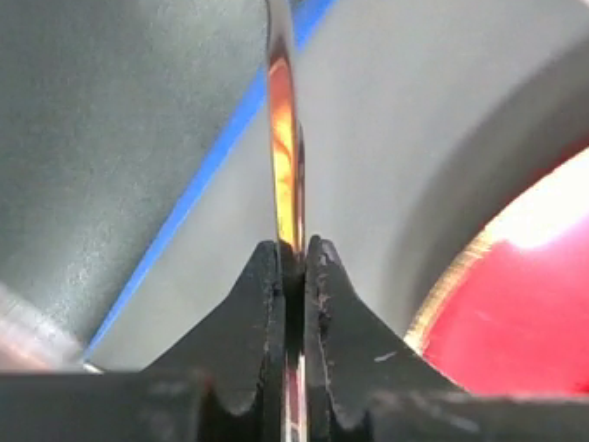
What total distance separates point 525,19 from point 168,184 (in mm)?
121

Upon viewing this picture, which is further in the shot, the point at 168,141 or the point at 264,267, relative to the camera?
the point at 168,141

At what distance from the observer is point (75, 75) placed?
0.204 metres

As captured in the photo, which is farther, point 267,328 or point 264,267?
point 264,267

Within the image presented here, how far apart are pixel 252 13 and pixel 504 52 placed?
7.0cm

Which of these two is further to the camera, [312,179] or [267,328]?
[312,179]

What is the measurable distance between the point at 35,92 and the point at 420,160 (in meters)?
0.122

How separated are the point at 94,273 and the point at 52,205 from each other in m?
0.031

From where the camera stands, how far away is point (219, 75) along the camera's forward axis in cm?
19.7

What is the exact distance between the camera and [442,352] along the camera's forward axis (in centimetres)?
25.0

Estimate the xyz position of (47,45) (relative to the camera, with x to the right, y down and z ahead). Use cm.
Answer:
(-7.4, -5.3, 20.0)

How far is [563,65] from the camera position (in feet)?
0.595

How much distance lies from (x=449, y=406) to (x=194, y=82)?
177 millimetres

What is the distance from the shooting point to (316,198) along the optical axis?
0.735 feet

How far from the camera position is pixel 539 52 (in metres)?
0.181

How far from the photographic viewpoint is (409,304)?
0.243 m

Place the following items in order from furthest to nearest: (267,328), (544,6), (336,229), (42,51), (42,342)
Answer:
(42,342)
(336,229)
(42,51)
(544,6)
(267,328)

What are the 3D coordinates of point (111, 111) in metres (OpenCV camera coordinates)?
(-0.057, -0.034, 0.210)

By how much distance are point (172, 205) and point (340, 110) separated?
0.222 feet

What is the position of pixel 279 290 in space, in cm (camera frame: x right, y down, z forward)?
(-0.2, 1.1, 11.3)

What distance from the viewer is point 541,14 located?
174mm

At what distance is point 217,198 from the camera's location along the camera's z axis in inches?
9.14

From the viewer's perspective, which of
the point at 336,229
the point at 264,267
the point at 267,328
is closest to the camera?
the point at 267,328
